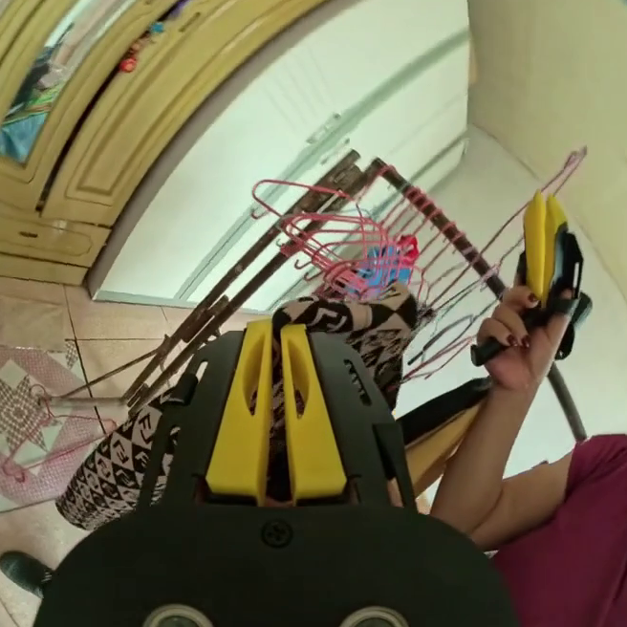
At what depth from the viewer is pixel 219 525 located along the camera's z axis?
0.043 metres

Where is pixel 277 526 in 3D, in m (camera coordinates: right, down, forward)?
(-0.006, 0.045, 0.046)

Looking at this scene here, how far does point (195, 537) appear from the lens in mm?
40

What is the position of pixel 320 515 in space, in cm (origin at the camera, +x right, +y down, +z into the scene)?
(0.3, 4.3, 4.8)

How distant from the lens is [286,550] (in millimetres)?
41

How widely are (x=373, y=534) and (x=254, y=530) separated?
2.5 cm

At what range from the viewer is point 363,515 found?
48mm

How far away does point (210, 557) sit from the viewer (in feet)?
0.122

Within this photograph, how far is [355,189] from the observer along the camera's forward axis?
2.854 feet

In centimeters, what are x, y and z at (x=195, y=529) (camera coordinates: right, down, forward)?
(-2.4, 4.5, 4.1)

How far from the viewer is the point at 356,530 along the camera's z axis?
0.149ft

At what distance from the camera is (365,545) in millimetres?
43

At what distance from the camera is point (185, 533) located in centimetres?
4.0
